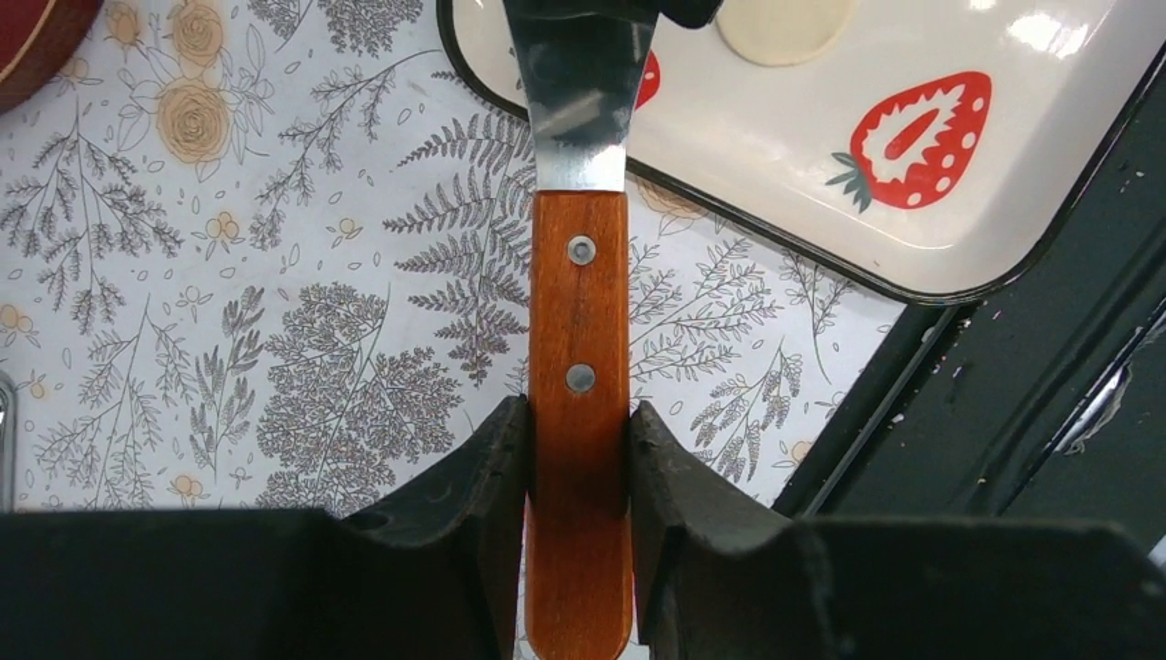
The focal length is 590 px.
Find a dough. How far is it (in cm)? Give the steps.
Location: (778, 30)
Opposite edges: (721, 33), (839, 33)
Size in pixels = 839 - 721 = 118 px
Real size ~ 4.7 cm
Distance = focal length * real size / size in pixels = 590 * 4.7 / 118 = 23.5 cm
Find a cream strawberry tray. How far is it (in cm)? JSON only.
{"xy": [897, 154], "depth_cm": 24.1}
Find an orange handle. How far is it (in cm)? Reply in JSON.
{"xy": [576, 514], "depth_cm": 13.4}
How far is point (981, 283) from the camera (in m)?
0.23
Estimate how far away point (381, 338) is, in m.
0.29
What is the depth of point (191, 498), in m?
0.32
